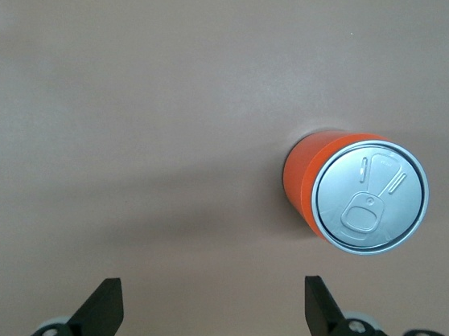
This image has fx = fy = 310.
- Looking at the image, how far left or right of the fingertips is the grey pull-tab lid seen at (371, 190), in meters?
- right by 0.205 m
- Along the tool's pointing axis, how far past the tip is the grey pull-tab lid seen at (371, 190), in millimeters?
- 270 mm
